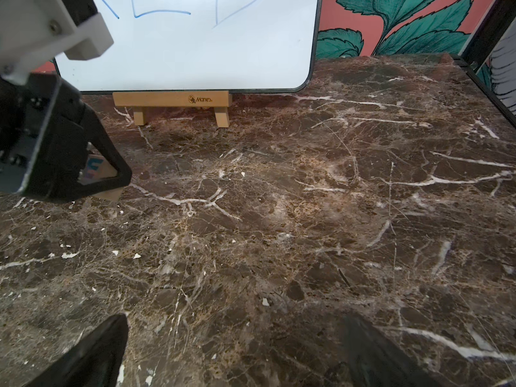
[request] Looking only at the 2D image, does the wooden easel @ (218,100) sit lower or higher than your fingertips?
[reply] higher
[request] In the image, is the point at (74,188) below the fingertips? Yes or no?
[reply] no
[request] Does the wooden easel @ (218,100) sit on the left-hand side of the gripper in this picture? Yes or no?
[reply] yes
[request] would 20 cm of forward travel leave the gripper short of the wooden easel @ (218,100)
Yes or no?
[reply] yes
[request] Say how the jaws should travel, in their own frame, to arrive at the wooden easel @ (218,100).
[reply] 2.5 cm to the left; 6.7 cm up; 28.4 cm forward
